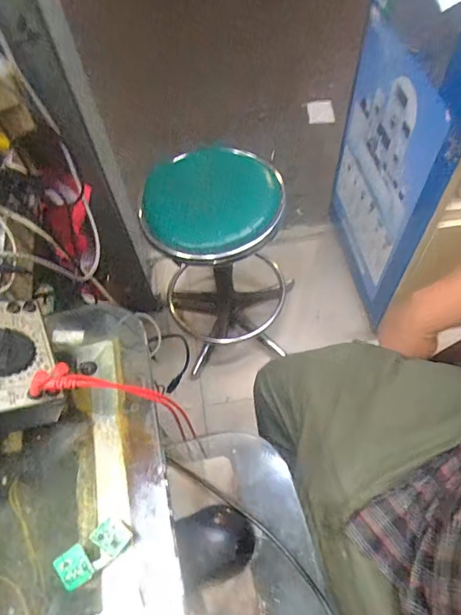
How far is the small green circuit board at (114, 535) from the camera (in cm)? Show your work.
Opposite edges: (100, 552), (128, 524)
True size ≈ 2.9 cm
Size in the image = sqrt((128 - 100)^2 + (552 - 524)^2) = 40 px
Focal length ≈ 410 px
Depth = focal length * true size / size in the image = 410 * 2.9 / 40 = 29.7 cm
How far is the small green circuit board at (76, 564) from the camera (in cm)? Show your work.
Opposite edges: (64, 552), (83, 585)
True size ≈ 2.7 cm
Size in the image = sqrt((83 - 64)^2 + (585 - 552)^2) = 38 px
Depth = focal length * true size / size in the image = 410 * 2.7 / 38 = 29.1 cm
